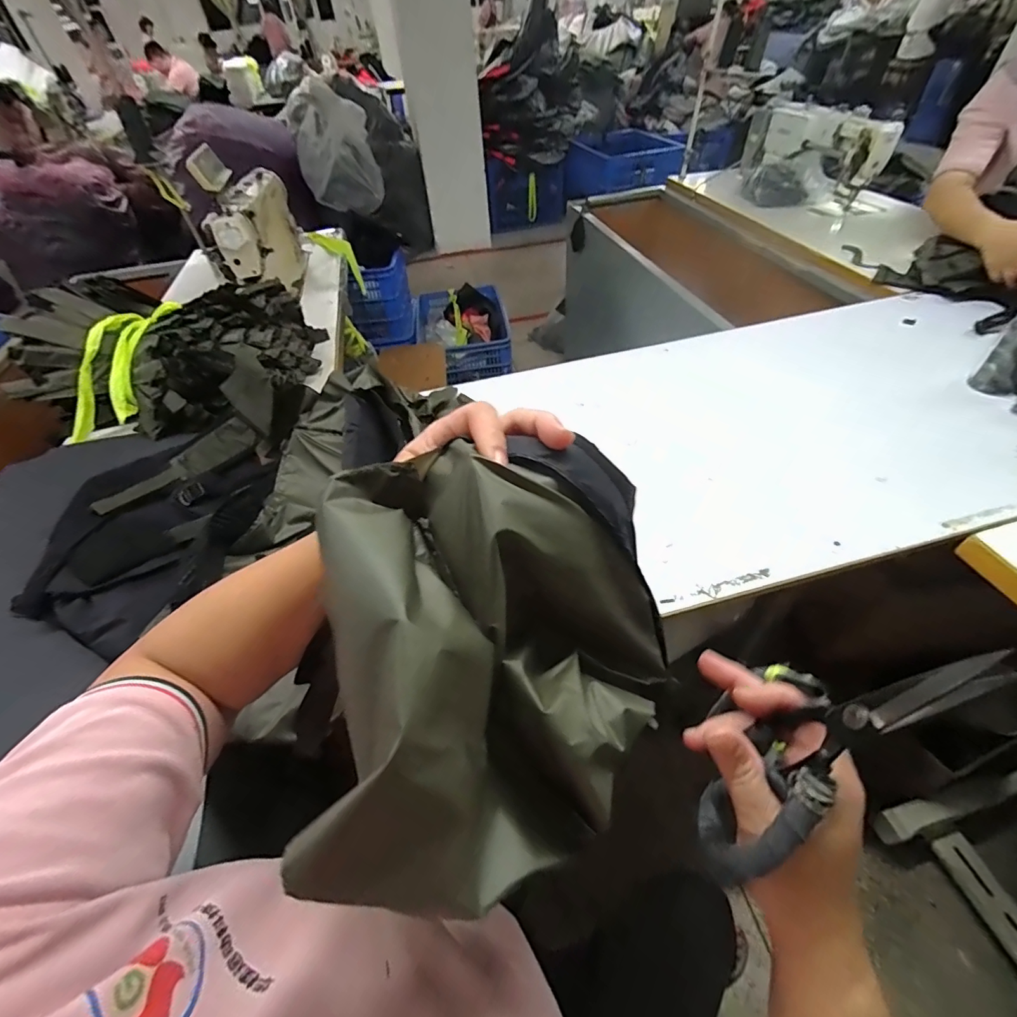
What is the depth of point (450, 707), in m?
0.182
